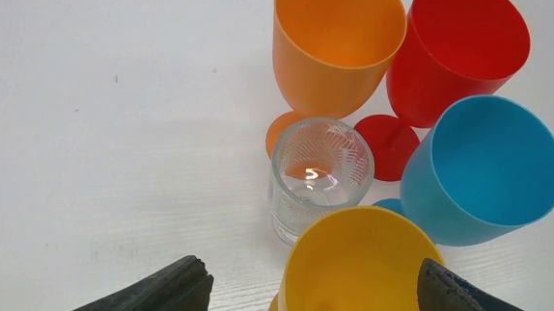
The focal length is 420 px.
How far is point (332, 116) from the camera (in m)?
0.294
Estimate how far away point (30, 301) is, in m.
0.318
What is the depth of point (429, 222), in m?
0.256
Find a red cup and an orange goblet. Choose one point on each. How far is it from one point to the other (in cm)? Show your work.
Red cup: at (464, 48), depth ≈ 30.2 cm
Orange goblet: at (340, 18), depth ≈ 29.6 cm
Difference in the image plane ≈ 9.2 cm
Depth difference = 30.2 - 29.6 = 0.6 cm
Distance = sqrt(difference in the image plane^2 + depth difference^2) = sqrt(9.2^2 + 0.6^2) = 9.2 cm
